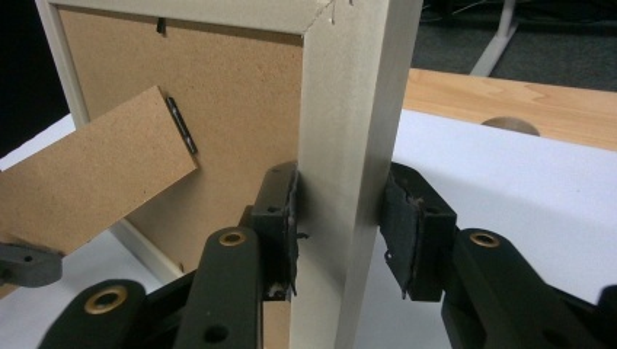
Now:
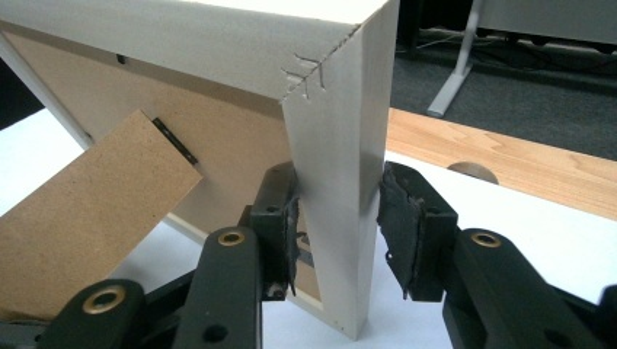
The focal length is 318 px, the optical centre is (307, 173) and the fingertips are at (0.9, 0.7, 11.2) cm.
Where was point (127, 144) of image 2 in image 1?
[138, 116]
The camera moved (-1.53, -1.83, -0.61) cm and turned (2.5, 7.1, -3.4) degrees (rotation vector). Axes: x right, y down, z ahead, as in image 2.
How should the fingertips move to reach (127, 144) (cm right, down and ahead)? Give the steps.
Same point in image 1: (138, 116)
Lens distortion: small
Corrected for the turn = (138, 116) rotated by (-2.5, -7.1, 3.4) degrees = (89, 115)
Shift in x = 89 - 127 = -38 px
Pixels from centre = 89 - 307 = -218 px
Depth = (focal length * move right - pixels from centre * move ahead) / shift = (318 * (-1.53) - (-218) * (-0.61)) / (-38) = (-486.54 - 132.98) / (-38) = -619.52 / (-38) = 16.3 cm
Right of the camera ≈ -9.4 cm
Down from the camera ≈ -1.5 cm
From the fingertips = (right, down, depth) - fingertips = (-9.4, -1.5, 16.3) - (0.9, 0.7, 11.2) = (-10.3, -2.2, 5.1) cm
Between the fingers? no
